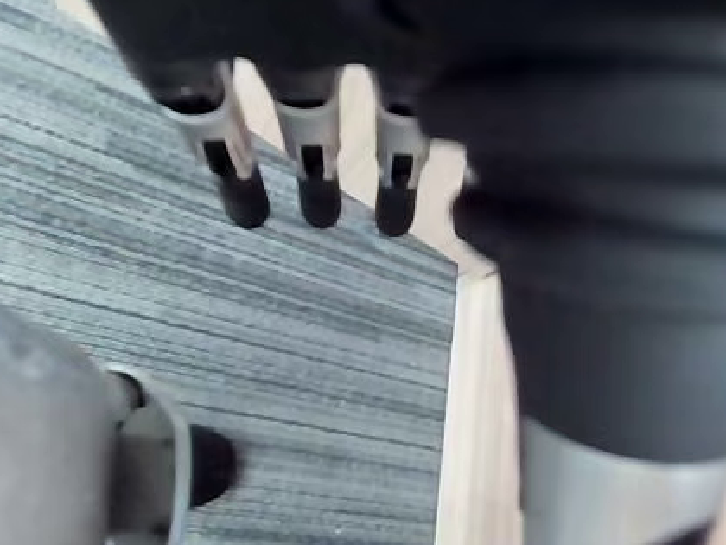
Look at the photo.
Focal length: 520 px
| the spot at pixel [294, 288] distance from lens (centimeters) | 49.6 |
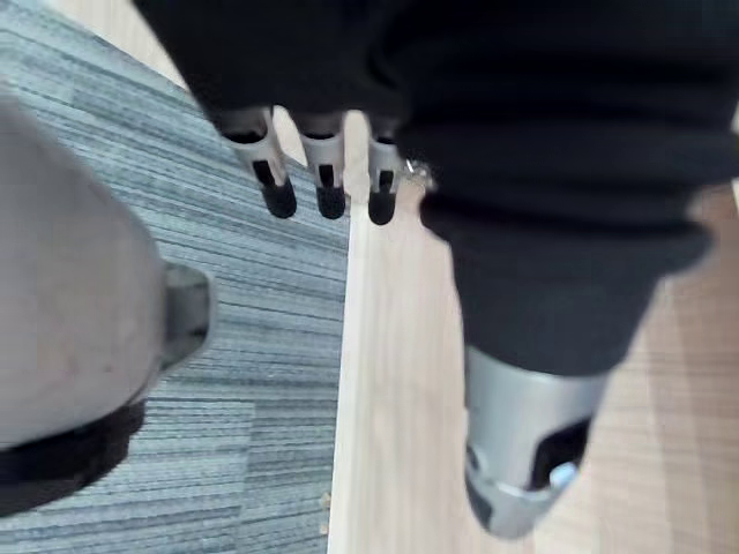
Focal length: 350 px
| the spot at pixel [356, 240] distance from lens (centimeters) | 54.4 |
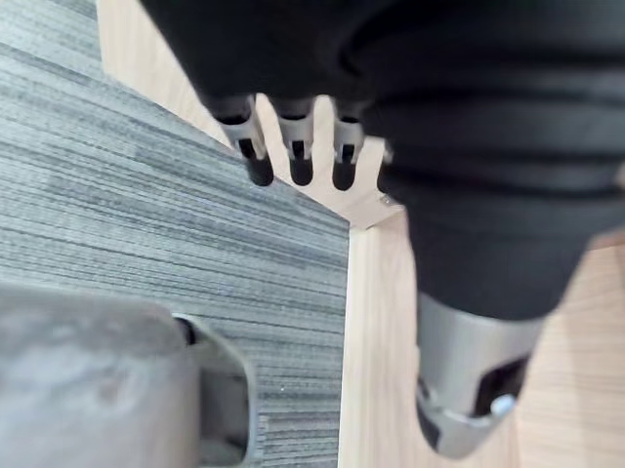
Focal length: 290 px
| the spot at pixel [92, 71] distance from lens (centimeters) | 40.5 |
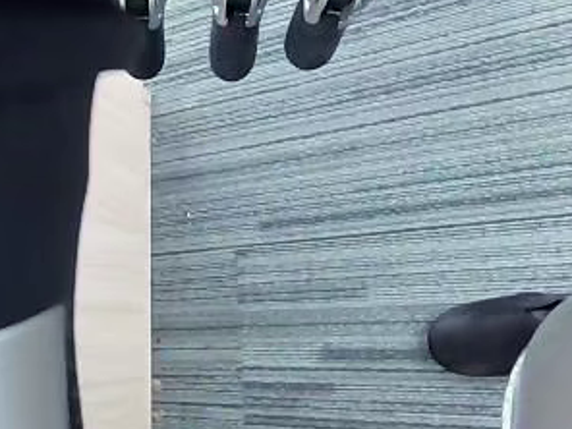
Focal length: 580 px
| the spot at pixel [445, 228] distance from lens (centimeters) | 61.9 |
